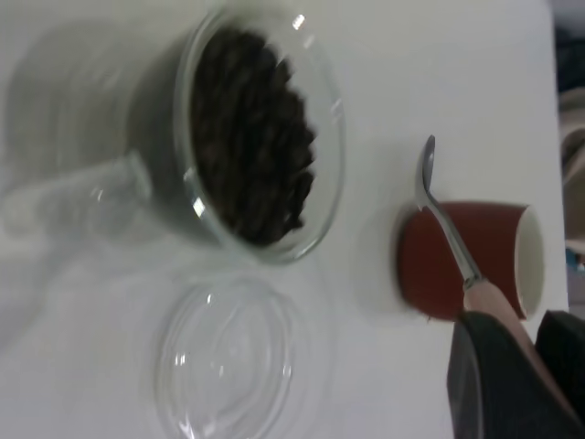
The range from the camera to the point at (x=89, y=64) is 22.8 centimeters.
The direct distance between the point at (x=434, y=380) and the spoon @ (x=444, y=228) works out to 14.9 centimeters.
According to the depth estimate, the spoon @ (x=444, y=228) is 40.6 centimeters from the camera.
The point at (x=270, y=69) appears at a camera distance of 20.1 centimeters.
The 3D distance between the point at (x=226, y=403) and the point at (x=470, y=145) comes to 38.6 centimeters.
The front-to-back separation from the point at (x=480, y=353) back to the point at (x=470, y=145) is 45.7 centimeters.
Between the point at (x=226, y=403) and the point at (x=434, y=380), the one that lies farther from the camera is the point at (x=434, y=380).
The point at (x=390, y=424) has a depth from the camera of 41.8 centimeters.
